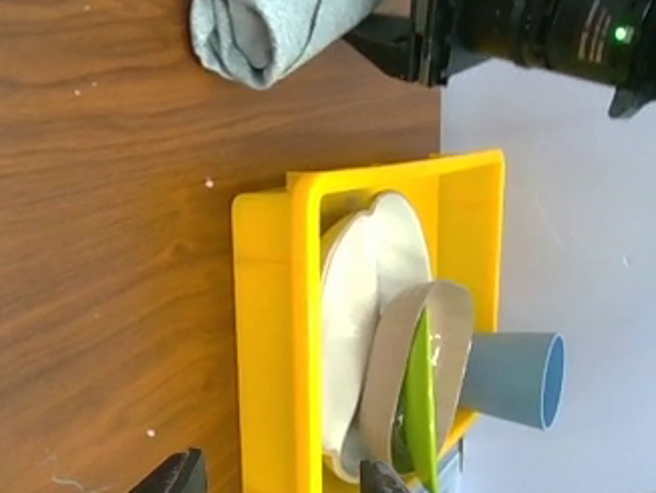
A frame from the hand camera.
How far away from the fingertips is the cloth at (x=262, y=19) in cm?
31.4 centimetres

